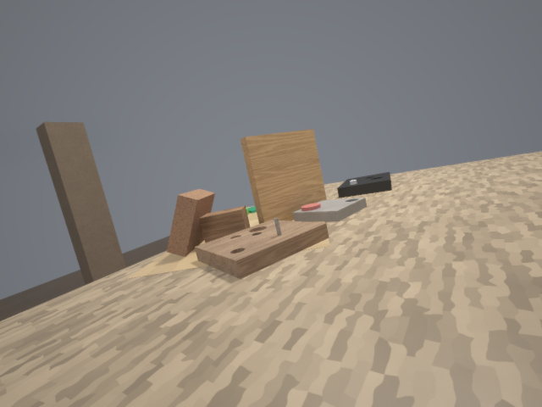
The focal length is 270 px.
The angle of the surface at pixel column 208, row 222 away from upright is 0 degrees.
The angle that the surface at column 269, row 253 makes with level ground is 90 degrees.
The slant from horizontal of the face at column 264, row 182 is 90 degrees.
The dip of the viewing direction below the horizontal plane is 7 degrees.
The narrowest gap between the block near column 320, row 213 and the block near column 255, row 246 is 0.073 m.
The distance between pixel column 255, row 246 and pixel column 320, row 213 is 0.215 m.
